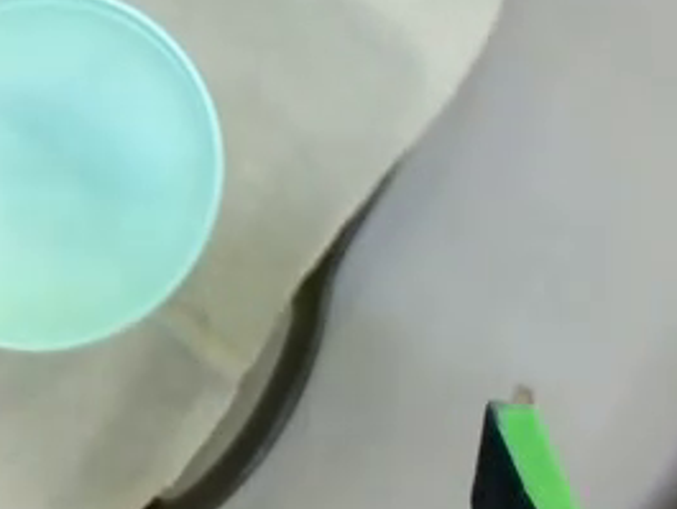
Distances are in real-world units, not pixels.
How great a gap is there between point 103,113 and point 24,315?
66 millimetres

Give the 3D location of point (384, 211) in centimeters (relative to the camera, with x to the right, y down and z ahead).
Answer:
(1.7, -1.6, 34.0)

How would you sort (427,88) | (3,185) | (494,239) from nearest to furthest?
(3,185) < (427,88) < (494,239)

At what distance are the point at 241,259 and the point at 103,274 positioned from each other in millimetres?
61

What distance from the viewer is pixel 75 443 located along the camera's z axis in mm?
317

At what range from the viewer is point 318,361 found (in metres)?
0.336

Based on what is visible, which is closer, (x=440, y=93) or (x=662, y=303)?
(x=440, y=93)

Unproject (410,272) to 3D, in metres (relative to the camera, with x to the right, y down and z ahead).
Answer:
(0.026, 0.007, 0.341)

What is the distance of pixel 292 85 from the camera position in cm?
31.8

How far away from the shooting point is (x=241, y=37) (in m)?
0.317

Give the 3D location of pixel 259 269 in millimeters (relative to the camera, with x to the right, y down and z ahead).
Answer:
(-27, 5, 322)

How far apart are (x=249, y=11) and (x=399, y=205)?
0.089m

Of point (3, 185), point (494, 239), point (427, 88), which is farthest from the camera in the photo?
point (494, 239)

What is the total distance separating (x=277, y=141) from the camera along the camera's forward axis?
320 millimetres

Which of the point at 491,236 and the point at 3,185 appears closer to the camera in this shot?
the point at 3,185

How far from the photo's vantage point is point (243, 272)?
323mm

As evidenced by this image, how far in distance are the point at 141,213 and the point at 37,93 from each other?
0.163ft

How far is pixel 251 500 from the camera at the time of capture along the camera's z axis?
1.098 feet

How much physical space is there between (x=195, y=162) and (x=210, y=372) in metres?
0.085

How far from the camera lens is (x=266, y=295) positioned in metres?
0.323

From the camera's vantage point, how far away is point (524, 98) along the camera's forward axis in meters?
0.346

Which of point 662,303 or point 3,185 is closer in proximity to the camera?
point 3,185

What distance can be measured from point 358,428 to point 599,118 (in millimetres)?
149
